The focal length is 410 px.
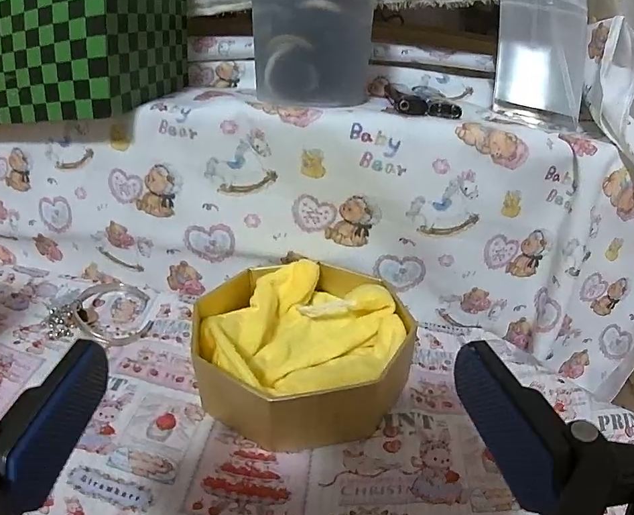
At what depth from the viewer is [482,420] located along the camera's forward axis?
88 millimetres

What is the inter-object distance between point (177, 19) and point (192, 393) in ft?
0.92

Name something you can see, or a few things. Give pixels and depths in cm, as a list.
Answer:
- gold box (305, 408): 17.5 cm

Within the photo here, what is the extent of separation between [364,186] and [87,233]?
20.9 centimetres

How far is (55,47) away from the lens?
0.19 metres

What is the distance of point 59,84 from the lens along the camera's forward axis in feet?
0.67

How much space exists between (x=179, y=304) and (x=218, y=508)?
0.539 feet

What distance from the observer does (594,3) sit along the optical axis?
0.689 ft

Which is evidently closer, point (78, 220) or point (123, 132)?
point (123, 132)

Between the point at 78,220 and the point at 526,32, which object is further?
the point at 78,220

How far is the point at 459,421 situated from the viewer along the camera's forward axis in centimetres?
20.8

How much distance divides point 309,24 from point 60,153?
0.20 metres

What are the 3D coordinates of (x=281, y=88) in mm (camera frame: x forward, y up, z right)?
(246, 108, -22)

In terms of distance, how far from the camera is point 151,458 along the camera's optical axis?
17.1cm

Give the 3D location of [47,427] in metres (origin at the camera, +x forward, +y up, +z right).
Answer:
(0.063, -0.035, -0.051)

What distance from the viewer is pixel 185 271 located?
0.957 ft

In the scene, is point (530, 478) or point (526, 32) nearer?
point (530, 478)

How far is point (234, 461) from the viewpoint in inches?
7.05
